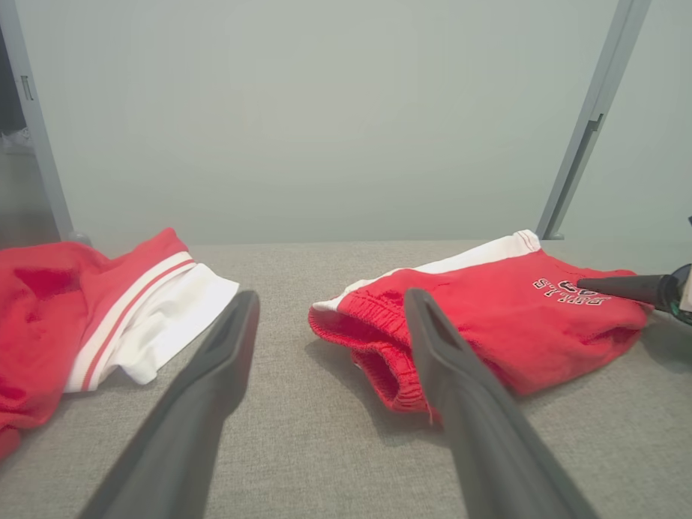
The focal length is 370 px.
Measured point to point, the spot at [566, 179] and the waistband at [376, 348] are 30.6in apart.
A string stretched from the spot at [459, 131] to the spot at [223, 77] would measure 16.6in.
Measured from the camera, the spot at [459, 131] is 27.5in away.
